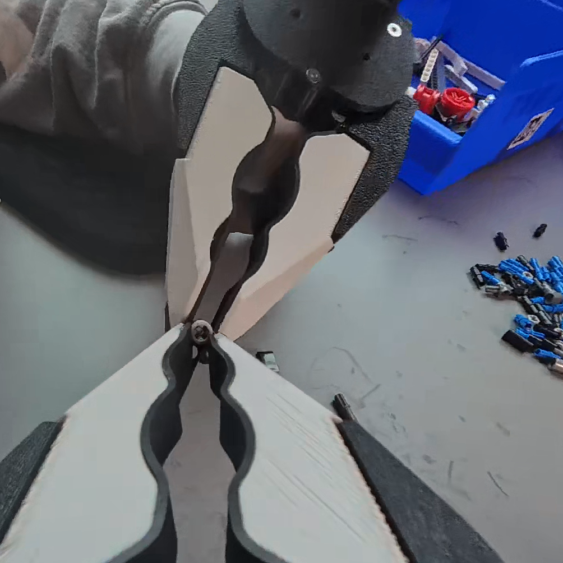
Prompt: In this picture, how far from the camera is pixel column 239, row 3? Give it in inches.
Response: around 8 inches

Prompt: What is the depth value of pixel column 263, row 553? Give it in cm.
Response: around 6 centimetres

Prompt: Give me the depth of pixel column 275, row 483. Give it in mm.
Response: around 76 millimetres

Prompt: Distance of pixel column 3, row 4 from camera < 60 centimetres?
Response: yep

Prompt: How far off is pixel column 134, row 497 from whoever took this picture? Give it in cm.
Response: around 7 centimetres

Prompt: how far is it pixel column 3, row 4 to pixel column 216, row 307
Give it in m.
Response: around 0.22 metres

